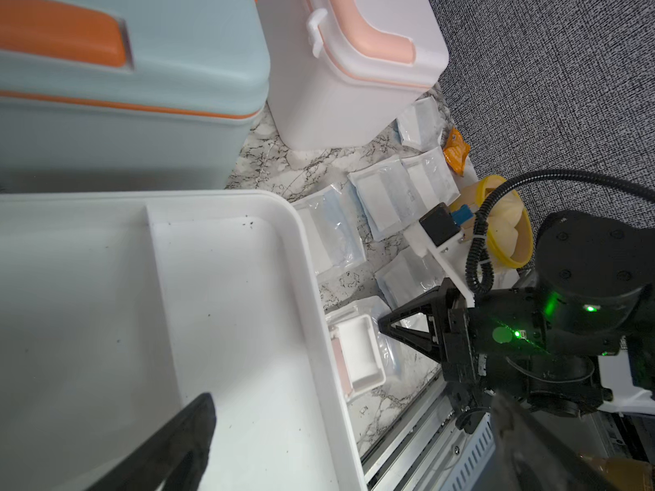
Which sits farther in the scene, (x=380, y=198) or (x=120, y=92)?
(x=380, y=198)

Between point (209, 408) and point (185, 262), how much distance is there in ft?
0.26

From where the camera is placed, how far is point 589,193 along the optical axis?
494 millimetres

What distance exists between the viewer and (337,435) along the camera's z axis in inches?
6.40

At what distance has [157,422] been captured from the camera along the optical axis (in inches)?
5.22

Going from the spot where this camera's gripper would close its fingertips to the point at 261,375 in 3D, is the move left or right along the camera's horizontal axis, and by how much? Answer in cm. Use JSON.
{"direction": "left", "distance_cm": 4.4}

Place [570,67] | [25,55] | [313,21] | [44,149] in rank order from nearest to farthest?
[25,55] → [44,149] → [313,21] → [570,67]

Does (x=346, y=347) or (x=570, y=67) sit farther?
(x=570, y=67)

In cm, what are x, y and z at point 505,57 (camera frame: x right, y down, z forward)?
(36.4, -35.9, 54.1)

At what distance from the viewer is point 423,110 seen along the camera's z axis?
1.581 feet

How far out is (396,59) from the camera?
0.790 ft

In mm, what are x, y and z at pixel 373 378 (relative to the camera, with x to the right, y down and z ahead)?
(32, 85, 184)

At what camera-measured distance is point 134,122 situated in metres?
0.15

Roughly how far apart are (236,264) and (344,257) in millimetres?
181

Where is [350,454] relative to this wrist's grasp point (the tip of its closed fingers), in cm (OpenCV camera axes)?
(0.7, 6.1, 6.1)

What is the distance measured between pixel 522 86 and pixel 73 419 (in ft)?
2.45

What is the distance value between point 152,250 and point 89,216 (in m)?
0.03

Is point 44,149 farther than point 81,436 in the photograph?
Yes

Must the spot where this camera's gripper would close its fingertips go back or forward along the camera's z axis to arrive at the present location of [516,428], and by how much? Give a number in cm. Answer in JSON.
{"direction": "back", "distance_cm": 2.0}

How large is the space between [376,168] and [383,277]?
0.15 m

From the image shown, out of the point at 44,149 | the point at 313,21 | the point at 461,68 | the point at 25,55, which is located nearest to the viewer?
the point at 25,55

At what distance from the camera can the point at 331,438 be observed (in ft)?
0.55

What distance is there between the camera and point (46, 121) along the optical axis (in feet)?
0.46

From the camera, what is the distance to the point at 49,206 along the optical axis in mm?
120

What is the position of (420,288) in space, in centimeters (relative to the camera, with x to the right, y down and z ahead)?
(13.4, 5.8, 38.3)

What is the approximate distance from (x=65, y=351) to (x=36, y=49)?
11.2 centimetres

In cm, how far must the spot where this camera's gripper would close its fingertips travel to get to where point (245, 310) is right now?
8.9
